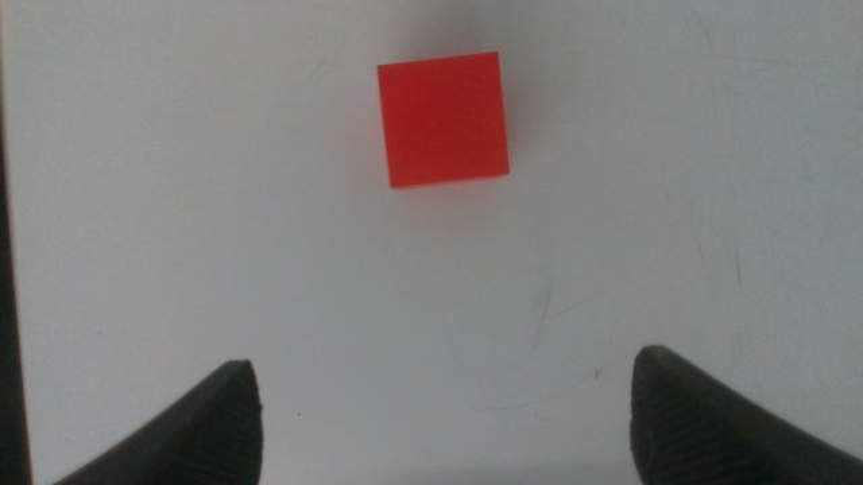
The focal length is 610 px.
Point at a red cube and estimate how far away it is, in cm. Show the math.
Pixel: (444, 119)
Endpoints: (437, 58), (451, 182)
Apparent size = √((451 - 437)² + (182 - 58)²) = 125 px
Real size ≈ 4.9 cm
Distance = focal length · real size / apparent size = 610 · 4.9 / 125 = 23.9 cm
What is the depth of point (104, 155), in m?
0.296
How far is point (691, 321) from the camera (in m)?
0.296
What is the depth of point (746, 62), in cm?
29.2
